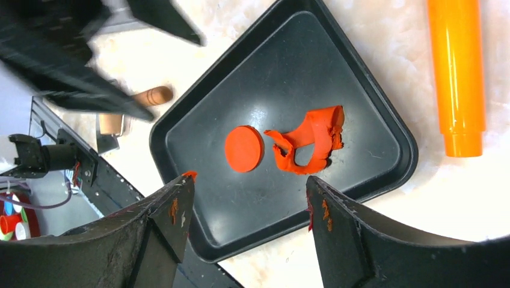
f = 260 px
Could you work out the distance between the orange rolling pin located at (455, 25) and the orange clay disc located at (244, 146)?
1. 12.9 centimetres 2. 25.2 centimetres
2.

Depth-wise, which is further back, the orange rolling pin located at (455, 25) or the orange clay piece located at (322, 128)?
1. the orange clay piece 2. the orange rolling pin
1.

